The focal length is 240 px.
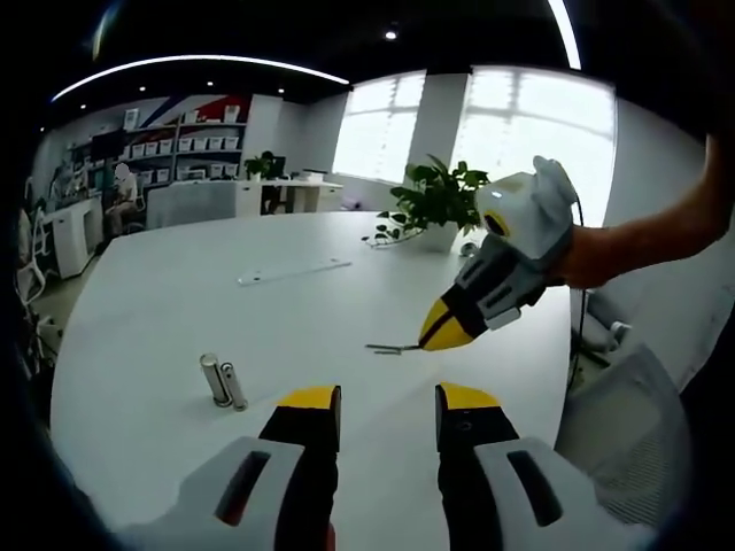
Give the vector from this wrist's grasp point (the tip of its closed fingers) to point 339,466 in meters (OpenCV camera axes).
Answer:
(-0.046, 0.117, 0.060)

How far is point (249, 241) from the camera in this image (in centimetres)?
64.8

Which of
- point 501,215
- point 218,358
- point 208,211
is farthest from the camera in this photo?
point 208,211

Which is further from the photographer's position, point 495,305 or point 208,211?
point 208,211

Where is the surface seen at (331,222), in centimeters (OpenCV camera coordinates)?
(-23.6, -25.8, 103.7)

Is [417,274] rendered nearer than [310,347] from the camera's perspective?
No

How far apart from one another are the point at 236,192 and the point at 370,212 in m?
0.785

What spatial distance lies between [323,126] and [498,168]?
12.070 feet

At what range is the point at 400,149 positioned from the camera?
3.040 metres

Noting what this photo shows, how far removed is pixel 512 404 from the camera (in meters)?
0.277

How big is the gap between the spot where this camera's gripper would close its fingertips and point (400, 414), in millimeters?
165

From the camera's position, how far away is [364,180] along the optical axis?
3.478m

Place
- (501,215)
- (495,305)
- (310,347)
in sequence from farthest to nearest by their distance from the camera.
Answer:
(310,347) → (495,305) → (501,215)

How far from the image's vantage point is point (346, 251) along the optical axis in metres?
0.708

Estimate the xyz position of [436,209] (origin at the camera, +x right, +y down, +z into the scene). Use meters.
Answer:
(0.183, -0.247, 0.810)

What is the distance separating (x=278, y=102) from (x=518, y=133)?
487.2cm

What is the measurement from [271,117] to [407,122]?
3.235 m

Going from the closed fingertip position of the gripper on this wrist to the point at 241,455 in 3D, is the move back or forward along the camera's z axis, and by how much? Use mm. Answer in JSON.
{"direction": "back", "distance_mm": 70}

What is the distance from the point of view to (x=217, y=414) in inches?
7.20

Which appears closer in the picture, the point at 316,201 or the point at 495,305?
the point at 495,305

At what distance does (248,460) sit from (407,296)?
488 millimetres

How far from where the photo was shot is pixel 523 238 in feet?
0.516

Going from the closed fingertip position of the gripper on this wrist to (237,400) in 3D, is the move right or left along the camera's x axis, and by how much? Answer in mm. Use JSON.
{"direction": "left", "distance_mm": 156}

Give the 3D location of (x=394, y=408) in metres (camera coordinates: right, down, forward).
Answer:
(0.011, 0.150, 0.256)

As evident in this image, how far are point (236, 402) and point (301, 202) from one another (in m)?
3.625

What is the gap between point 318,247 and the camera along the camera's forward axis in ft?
2.301

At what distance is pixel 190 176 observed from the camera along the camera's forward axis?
3.104m
